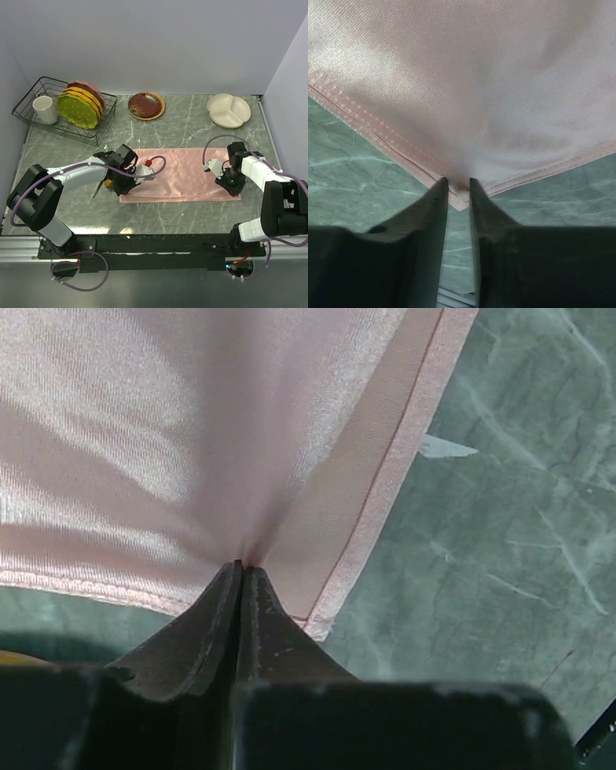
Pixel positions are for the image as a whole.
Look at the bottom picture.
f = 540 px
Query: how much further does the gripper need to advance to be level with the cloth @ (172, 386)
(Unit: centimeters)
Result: 2.7 cm.
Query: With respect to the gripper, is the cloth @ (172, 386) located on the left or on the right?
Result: Left.
